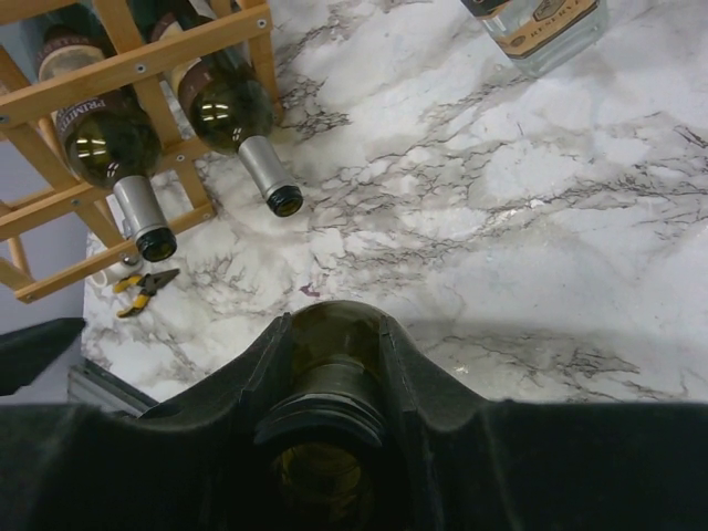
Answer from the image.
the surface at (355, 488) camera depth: 10 cm.
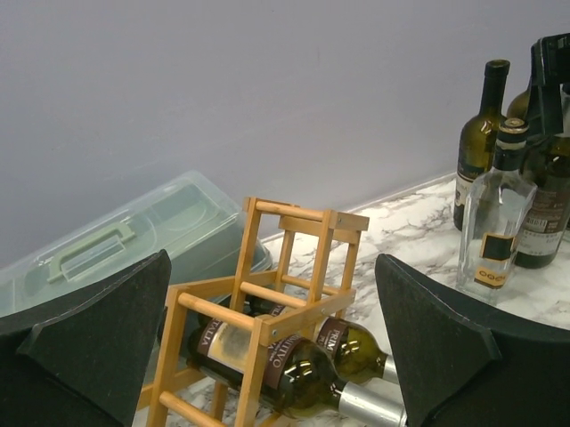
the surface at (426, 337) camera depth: 10 cm.
